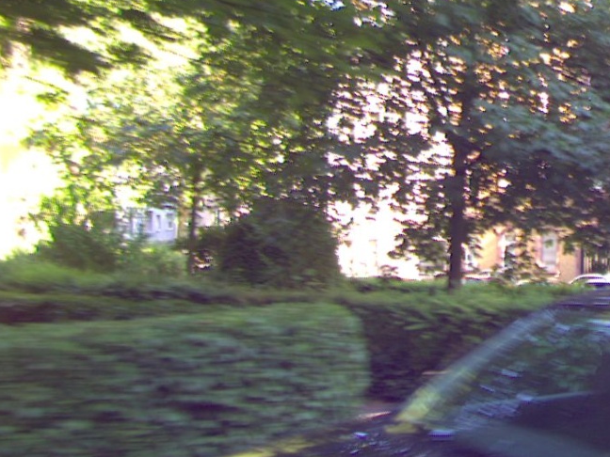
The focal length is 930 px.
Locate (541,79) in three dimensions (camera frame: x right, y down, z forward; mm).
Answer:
(2854, -1739, 11022)

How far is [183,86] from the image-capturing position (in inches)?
628

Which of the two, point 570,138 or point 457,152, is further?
point 457,152

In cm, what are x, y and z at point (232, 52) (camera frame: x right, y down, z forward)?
(-55, -144, 832)

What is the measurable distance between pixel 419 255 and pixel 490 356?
1618cm

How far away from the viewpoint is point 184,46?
822 cm

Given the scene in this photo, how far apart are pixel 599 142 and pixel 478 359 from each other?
21.9ft

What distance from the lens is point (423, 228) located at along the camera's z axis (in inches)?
719

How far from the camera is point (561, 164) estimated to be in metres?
10.4

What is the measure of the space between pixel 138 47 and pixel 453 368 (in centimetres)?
561

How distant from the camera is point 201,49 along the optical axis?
8.35m

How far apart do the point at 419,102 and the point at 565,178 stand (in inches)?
136

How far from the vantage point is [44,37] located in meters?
8.46

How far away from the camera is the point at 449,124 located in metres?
12.8

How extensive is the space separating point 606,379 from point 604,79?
9.20m

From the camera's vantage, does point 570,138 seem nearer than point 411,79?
Yes

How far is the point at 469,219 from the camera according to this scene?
1746 cm

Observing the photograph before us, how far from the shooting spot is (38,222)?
67.0 feet

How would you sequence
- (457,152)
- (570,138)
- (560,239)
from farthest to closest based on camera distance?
1. (560,239)
2. (457,152)
3. (570,138)

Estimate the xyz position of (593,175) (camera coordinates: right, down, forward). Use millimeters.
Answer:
(3283, -595, 10276)

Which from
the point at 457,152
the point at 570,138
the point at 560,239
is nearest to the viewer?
the point at 570,138

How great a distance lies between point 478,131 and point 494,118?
694 mm
